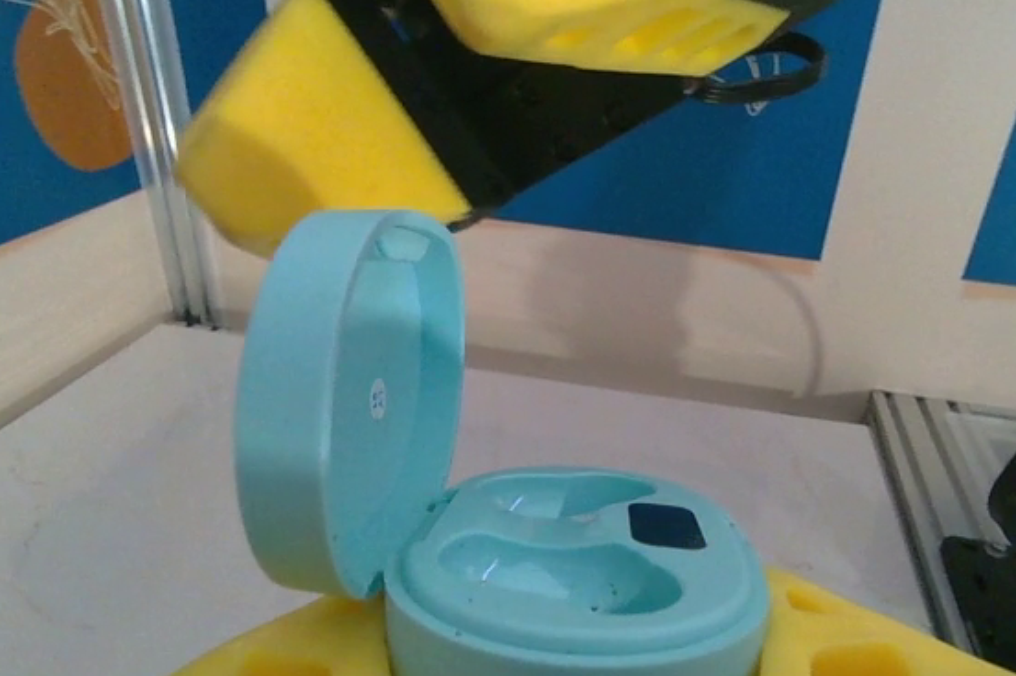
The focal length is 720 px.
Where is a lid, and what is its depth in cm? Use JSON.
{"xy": [349, 458], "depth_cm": 7.5}
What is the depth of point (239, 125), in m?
0.122
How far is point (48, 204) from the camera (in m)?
0.618
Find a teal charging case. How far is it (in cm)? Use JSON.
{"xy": [577, 610], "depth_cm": 6.1}
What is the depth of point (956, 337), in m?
0.668
